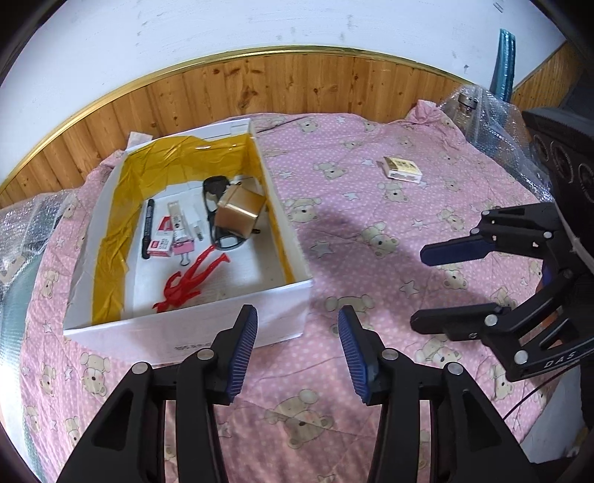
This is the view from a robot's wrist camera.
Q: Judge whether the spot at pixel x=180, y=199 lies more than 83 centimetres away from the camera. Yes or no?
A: no
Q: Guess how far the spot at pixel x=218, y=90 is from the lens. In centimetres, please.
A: 40.0 centimetres
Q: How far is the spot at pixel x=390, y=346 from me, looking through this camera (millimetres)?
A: 228 millimetres
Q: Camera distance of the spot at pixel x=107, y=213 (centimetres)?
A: 22.2 centimetres
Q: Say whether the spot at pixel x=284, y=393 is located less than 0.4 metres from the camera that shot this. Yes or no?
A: yes
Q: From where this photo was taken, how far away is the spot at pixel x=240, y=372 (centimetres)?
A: 8.2 centimetres
